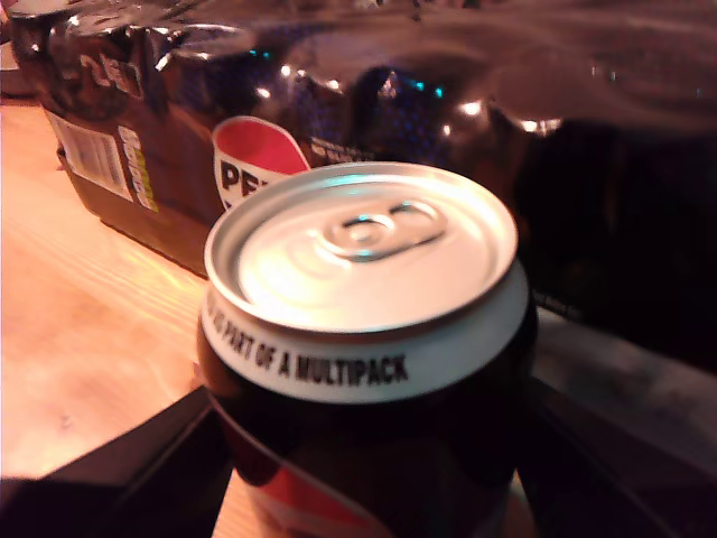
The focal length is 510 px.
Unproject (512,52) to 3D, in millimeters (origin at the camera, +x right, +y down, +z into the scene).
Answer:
(40, -60, 140)

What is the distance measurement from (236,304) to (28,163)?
405mm

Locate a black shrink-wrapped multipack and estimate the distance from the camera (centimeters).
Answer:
[370,91], 14.0 centimeters

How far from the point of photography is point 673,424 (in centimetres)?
12.4

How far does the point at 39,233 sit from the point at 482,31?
0.29 metres

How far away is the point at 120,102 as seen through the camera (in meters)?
0.22

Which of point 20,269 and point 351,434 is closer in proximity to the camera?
point 351,434

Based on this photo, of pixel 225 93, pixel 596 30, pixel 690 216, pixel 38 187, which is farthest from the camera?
pixel 38 187

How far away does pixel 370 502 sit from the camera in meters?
0.08

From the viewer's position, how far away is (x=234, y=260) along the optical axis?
3.38 inches

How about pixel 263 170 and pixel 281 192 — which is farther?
pixel 263 170

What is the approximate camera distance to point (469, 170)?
0.13 metres

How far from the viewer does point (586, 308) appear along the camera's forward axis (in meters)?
0.12

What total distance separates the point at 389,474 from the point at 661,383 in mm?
81

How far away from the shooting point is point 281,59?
160mm

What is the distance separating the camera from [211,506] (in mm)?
106

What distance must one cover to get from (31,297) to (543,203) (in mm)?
265

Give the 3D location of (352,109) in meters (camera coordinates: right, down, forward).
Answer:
(-0.004, -0.046, 0.144)
